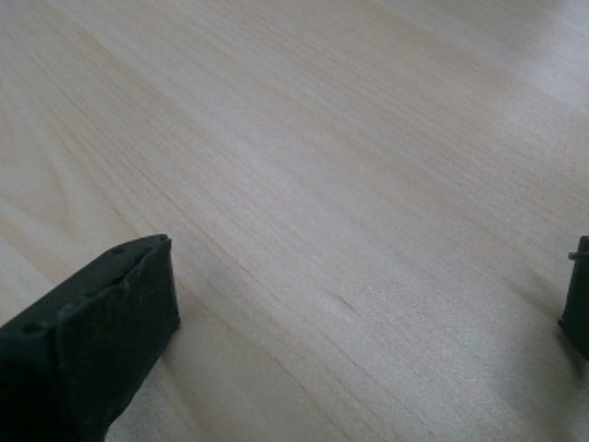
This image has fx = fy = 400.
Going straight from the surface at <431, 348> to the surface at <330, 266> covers 3.2 cm.
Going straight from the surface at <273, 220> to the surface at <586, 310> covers 7.5 cm.
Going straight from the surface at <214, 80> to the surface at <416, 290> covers 9.4 cm.
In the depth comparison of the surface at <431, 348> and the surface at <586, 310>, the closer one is the surface at <586, 310>.
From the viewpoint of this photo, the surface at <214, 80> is 13.6 cm away.
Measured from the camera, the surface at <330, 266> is 10.3 cm away.
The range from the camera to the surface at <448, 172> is 11.3 cm.
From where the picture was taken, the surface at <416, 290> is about 9.8 cm away.
